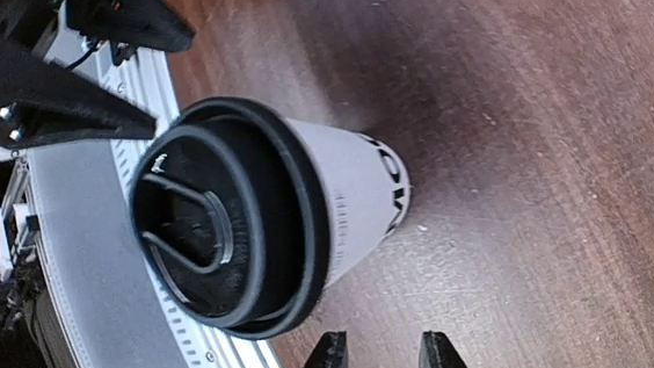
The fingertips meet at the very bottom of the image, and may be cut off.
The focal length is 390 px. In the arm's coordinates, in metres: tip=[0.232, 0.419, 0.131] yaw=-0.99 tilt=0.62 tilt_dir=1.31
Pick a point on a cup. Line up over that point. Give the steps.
Cup: at (256, 204)
Going straight down, the gripper lands at: (479, 250)
Gap right in the picture ≈ -0.036 m
Gap up in the picture ≈ 0.038 m
Picture right, in the arm's axes = (cos(yaw), sin(yaw)) = (cos(-0.99), sin(-0.99)) = (0.549, -0.836)
Picture up, in the arm's axes = (-sin(yaw), cos(yaw)) = (0.836, 0.549)
Move = gap right · picture right + gap up · picture up = -0.036 · (0.549, -0.836) + 0.038 · (0.836, 0.549) = (0.012, 0.051) m
Target = tip + move = (0.232, 0.419) + (0.012, 0.051) = (0.244, 0.470) m
Distance to move = √(0.012² + 0.051²) = 0.052 m
Already lined up (within 0.02 m)? 0.052 ≥ 0.02, so no
